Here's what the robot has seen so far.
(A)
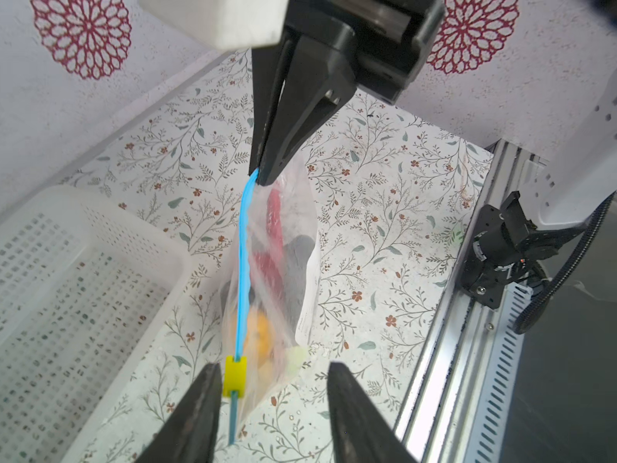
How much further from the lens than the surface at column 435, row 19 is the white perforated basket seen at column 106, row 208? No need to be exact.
23 cm.
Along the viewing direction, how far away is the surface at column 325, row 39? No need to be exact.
11 cm.
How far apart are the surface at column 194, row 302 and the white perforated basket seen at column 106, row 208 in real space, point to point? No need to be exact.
19 cm.
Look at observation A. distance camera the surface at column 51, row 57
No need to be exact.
39 cm.
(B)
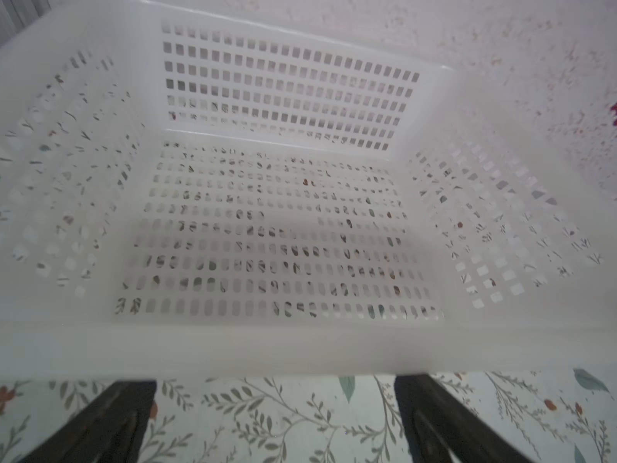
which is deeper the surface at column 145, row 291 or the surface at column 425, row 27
The surface at column 425, row 27.
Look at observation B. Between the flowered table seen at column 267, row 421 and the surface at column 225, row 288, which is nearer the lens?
The flowered table seen at column 267, row 421.
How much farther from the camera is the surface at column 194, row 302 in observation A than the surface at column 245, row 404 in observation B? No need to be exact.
23 cm.
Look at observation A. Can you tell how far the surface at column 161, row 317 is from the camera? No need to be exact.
29 cm.
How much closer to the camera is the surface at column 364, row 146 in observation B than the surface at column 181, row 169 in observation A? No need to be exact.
19 cm.
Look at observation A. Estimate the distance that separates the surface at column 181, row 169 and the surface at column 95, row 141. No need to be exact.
22 cm.
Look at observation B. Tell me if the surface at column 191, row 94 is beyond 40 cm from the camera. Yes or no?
No.
